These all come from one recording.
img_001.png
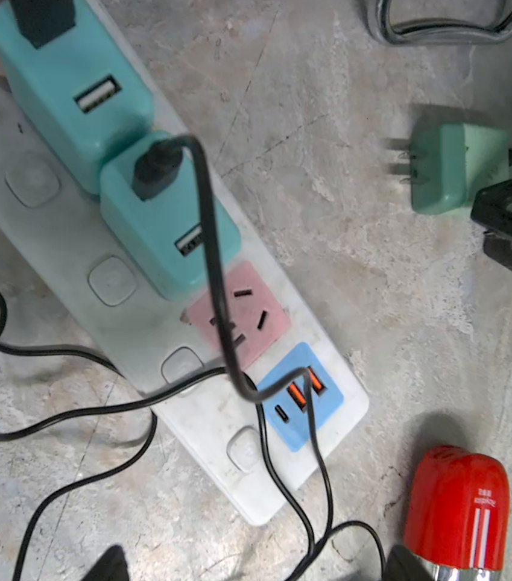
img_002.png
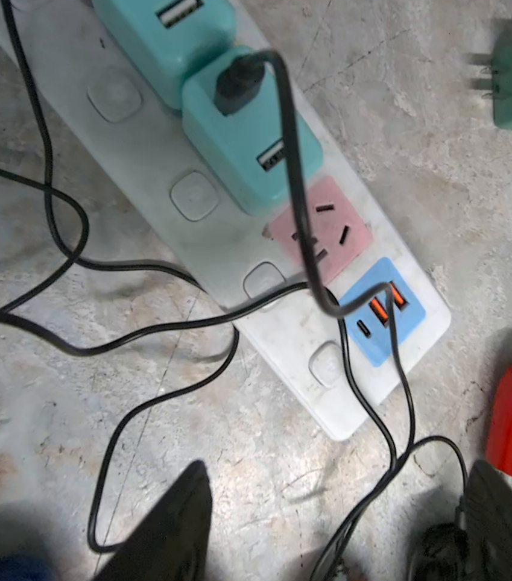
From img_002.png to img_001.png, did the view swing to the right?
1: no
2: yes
2: yes
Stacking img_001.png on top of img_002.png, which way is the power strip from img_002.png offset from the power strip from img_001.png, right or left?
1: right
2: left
1: right
